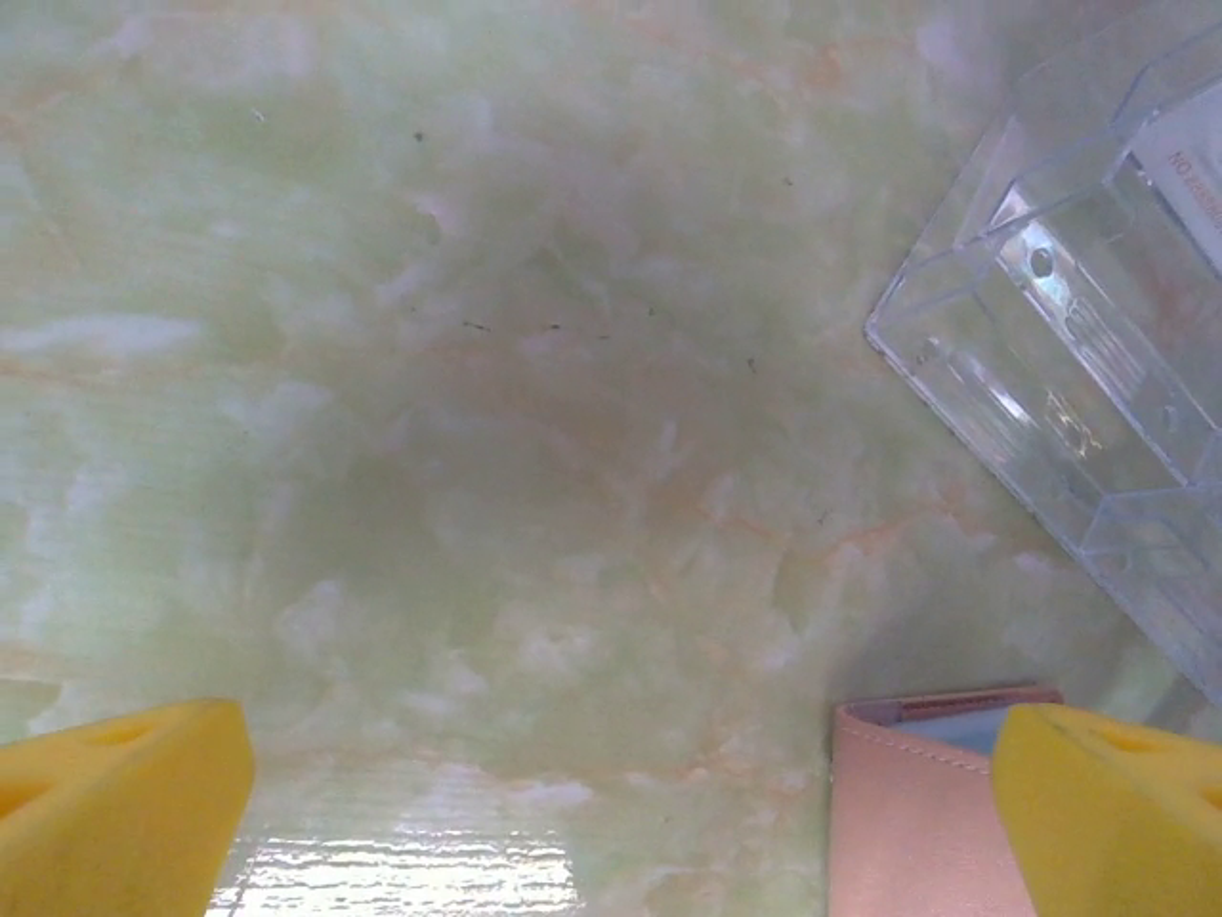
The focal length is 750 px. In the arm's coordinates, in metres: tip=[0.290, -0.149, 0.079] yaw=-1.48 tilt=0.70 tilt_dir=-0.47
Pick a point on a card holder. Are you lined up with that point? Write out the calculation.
Card holder: at (917, 822)
Going straight down, the gripper lands at: (490, 619)
Offset right in the picture: about 0.091 m
Offset up in the picture: about -0.045 m
Picture right, in the arm's axes = (cos(yaw), sin(yaw)) = (cos(-1.48), sin(-1.48)) = (0.091, -0.996)
Picture up, in the arm's axes = (-sin(yaw), cos(yaw)) = (0.996, 0.091)
Move = offset right * picture right + offset up * picture up = 0.091 * (0.091, -0.996) + (-0.045) * (0.996, 0.091) = (-0.037, -0.095) m
Target = tip + move = (0.290, -0.149) + (-0.037, -0.095) = (0.253, -0.244) m
Length of the move = sqrt((-0.037)^2 + (-0.095)^2) = 0.102 m
Lined up (within 0.02 m)? 0.102 >= 0.02, so no
